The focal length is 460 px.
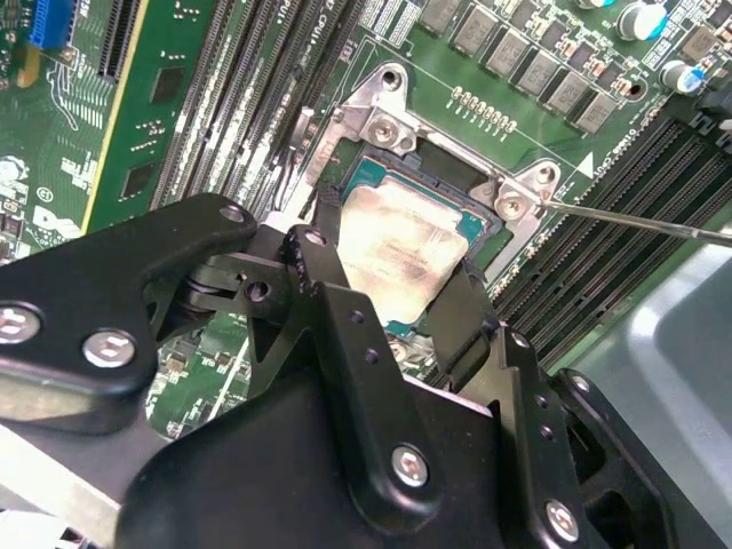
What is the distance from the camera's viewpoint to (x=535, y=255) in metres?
0.156

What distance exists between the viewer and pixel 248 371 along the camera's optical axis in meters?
0.191

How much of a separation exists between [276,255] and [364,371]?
0.047m

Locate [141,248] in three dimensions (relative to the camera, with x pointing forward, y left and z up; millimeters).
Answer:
(80, 39, 4)

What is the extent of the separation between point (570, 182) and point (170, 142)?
123 millimetres

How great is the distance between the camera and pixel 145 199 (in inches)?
5.53

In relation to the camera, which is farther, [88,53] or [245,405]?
[88,53]

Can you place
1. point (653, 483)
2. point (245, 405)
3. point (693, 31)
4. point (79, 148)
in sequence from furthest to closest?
point (79, 148) > point (693, 31) > point (653, 483) > point (245, 405)

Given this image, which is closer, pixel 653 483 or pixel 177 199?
pixel 653 483

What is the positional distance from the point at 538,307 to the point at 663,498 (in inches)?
3.38

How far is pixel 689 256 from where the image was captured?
155 mm

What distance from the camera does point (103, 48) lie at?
0.414ft

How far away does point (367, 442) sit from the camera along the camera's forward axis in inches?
2.42

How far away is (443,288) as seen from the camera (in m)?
0.152

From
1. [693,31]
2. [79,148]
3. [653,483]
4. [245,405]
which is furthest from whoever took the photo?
[79,148]

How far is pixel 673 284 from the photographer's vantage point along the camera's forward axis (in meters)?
0.159

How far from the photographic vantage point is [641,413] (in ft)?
0.487

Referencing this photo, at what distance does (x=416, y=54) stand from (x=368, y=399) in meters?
0.097

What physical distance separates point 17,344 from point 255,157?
0.097 meters

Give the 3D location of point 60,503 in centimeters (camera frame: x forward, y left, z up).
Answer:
(5.5, 3.7, -2.8)

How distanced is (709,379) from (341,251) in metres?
0.119

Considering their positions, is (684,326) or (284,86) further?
(684,326)

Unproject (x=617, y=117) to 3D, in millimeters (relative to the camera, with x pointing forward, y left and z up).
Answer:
(131, -74, 45)
